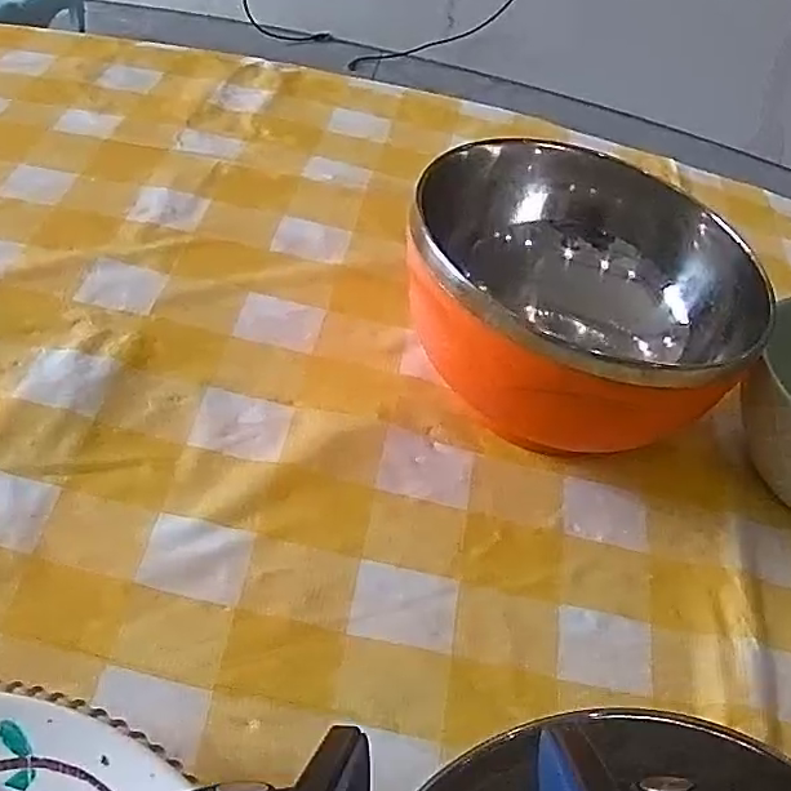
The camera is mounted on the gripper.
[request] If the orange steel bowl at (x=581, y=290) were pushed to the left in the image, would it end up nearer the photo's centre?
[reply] Yes
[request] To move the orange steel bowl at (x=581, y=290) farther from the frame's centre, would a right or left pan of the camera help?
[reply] Left
